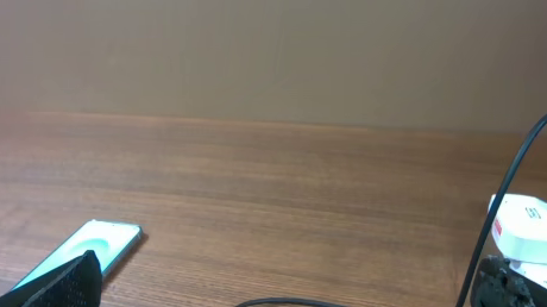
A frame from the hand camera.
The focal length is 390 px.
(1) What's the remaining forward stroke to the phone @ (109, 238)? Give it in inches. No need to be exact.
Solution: 9
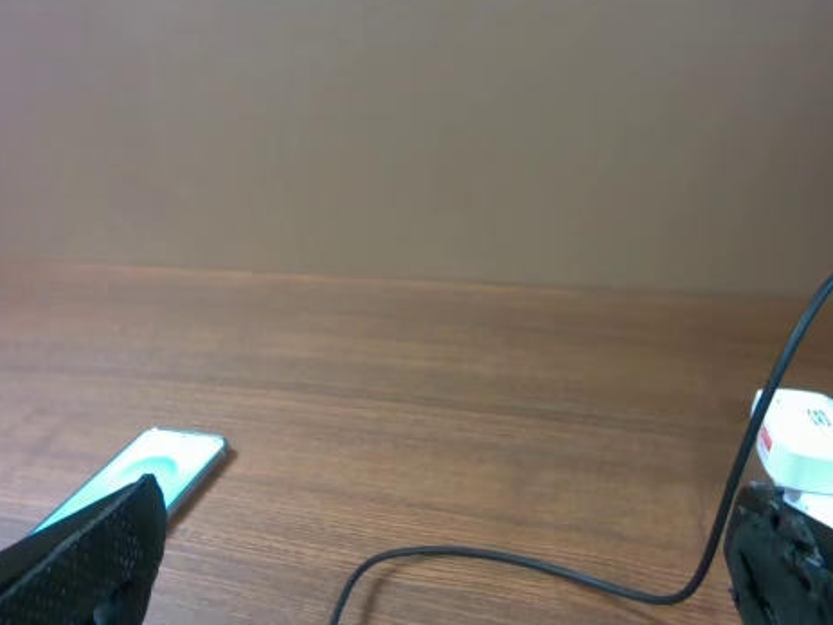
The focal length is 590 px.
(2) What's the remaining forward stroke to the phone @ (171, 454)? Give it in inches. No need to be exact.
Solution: 9
